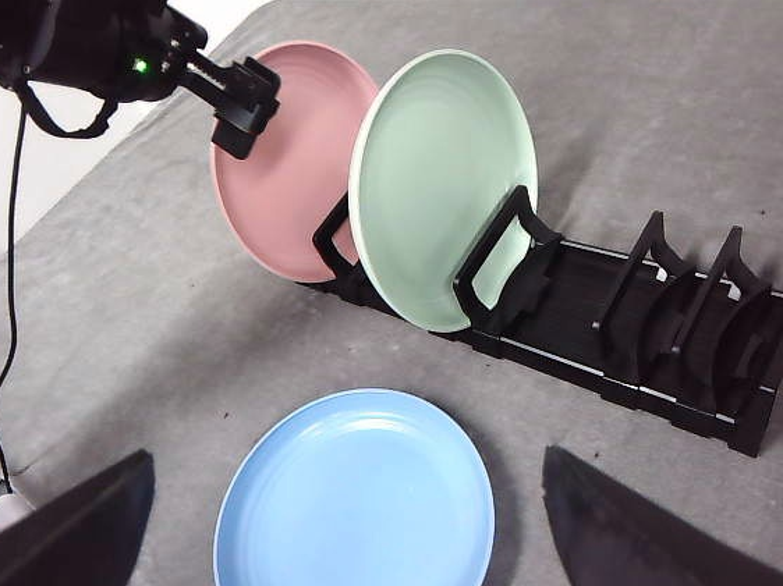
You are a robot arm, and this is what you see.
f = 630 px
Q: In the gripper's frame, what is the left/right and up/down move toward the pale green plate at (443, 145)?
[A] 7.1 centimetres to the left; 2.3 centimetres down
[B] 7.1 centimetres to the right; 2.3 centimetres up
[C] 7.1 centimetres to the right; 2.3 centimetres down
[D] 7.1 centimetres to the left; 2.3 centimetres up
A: [B]
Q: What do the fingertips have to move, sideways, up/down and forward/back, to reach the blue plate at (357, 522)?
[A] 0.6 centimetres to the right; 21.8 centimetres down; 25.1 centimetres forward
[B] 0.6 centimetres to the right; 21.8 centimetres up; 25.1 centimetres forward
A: [A]
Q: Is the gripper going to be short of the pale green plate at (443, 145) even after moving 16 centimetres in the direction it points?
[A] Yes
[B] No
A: [A]
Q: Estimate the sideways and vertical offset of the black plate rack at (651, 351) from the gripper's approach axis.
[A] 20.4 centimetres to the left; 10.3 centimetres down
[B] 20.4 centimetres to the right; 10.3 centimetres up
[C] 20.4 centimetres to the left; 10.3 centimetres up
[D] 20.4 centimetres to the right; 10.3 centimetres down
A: [D]
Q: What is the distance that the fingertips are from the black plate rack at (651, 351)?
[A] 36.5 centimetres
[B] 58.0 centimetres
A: [A]
